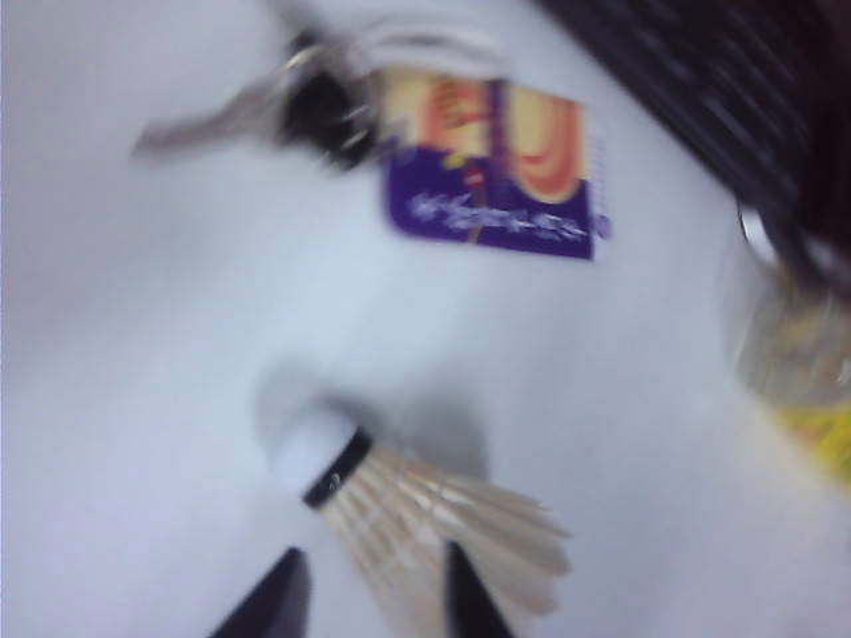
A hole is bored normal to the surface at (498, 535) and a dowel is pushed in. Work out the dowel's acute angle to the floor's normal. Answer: 28°
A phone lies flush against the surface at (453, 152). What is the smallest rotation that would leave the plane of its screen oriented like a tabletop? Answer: 1°
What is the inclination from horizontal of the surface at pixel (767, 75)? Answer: 2°
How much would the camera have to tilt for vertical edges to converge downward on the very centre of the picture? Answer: 31°
